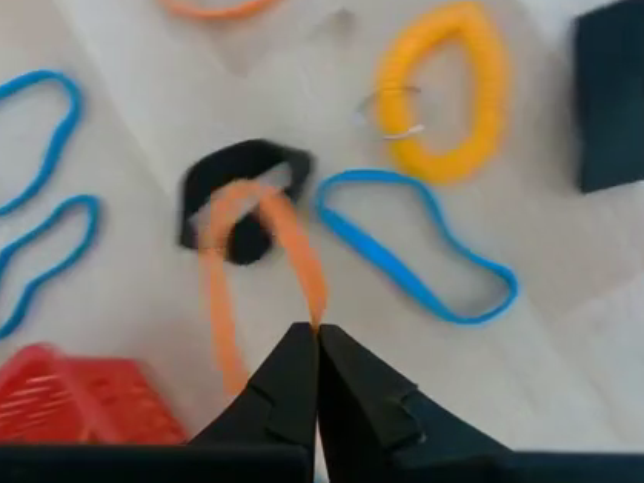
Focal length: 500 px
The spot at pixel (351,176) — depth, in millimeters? 176mm
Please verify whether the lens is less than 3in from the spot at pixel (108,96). No
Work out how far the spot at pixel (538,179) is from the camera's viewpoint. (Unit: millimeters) 173mm
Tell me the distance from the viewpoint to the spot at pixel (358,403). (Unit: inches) 2.8in
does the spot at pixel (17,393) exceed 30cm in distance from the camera No
